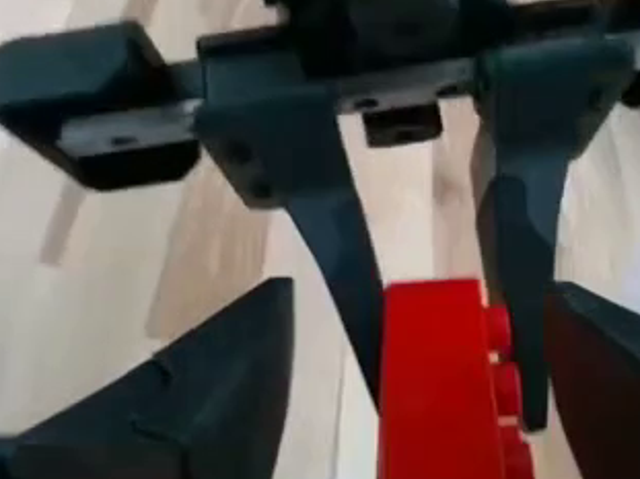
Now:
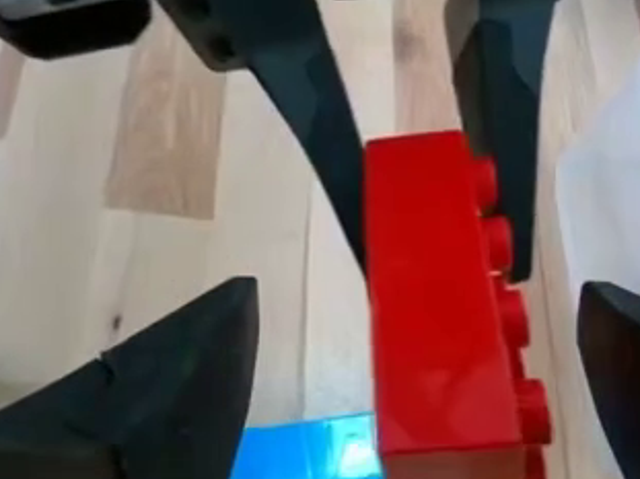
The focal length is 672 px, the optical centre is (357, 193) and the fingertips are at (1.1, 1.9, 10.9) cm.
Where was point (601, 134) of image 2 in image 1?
out of view
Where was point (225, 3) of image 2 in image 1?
[265, 150]
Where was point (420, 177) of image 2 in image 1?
[435, 322]
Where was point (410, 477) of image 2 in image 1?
out of view
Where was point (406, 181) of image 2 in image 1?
[422, 325]
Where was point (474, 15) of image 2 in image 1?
[491, 170]
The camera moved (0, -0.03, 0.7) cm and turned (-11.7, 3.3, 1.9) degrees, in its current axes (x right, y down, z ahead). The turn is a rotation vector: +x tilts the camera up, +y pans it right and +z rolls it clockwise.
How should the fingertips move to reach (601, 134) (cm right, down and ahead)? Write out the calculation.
Match in image 1: out of view, so can't triangulate
Depth ≈ 33.3 cm
Right of the camera = (x - centre x) × depth / focal length = (601 - 357) × 33.3 / 672 = 12.1 cm
Down from the camera = (y - centre y) × depth / focal length = (134 - 193) × 33.3 / 672 = -2.9 cm
From the fingertips = (right, down, depth) - fingertips = (12.1, -2.9, 33.3) - (1.1, 1.9, 10.9) = (11.0, -4.8, 22.4) cm
Would closing now pinch that exact spot? no
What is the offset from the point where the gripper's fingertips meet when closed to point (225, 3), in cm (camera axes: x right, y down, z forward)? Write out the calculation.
Match in image 1: (265, 150)
Lens distortion: small
With the camera's turn undone = (265, 150) rotated by (11.7, -3.3, -1.9) degrees = (217, 11)
Disparity in x = 217 - 225 = -8 px, too small to triangulate
Depth ≈ 12.7 cm
Right of the camera = (x - centre x) × depth / focal length = (225 - 357) × 12.7 / 672 = -2.5 cm
Down from the camera = (y - centre y) × depth / focal length = (3 - 193) × 12.7 / 672 = -3.6 cm
From the fingertips = (right, down, depth) - fingertips = (-2.5, -3.6, 12.7) - (1.1, 1.9, 10.9) = (-3.6, -5.5, 1.8) cm
Would closing now pinch that exact spot? no
